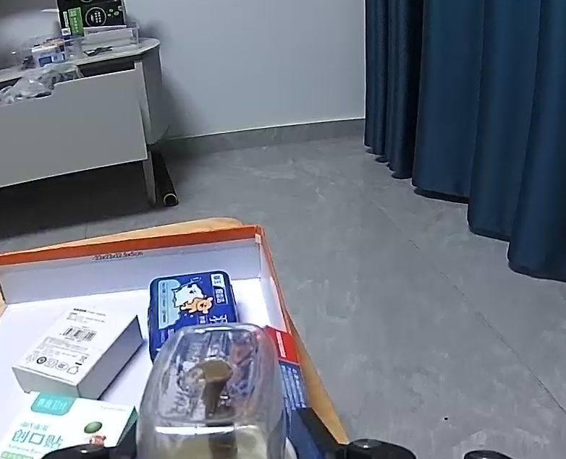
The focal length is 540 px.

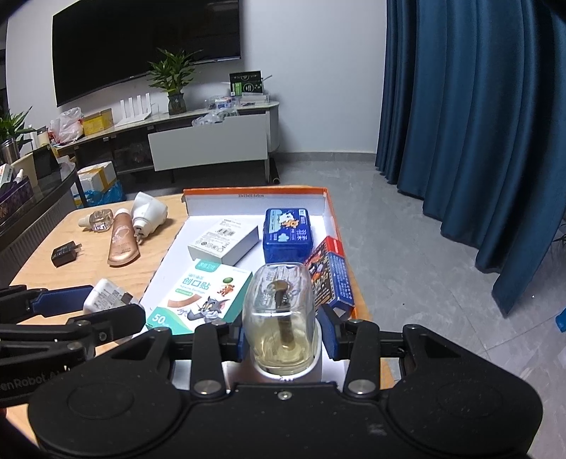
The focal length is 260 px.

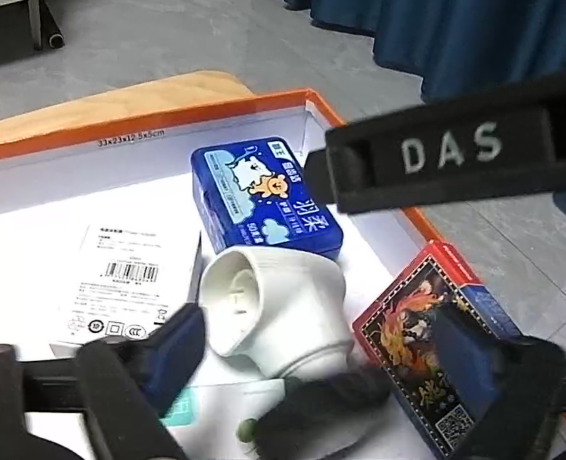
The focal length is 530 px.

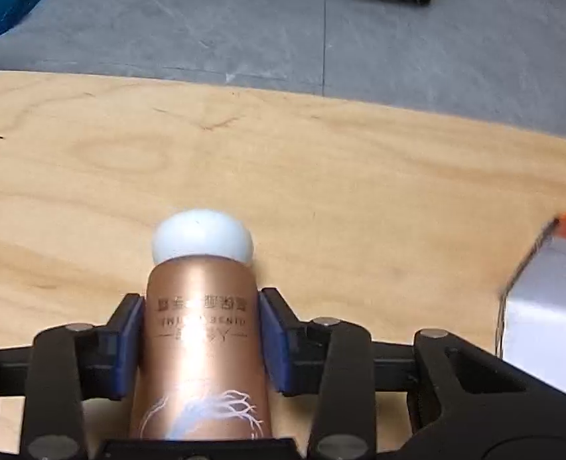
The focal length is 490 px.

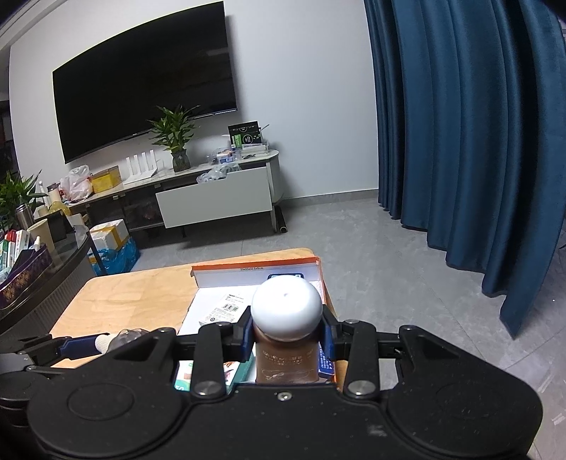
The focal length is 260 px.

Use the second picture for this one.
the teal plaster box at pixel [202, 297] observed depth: 0.24 m
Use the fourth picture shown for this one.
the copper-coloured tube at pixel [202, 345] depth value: 0.12 m
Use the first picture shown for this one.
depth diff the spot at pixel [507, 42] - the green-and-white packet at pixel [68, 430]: 0.84 m
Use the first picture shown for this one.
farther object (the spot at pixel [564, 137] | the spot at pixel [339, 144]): the spot at pixel [339, 144]
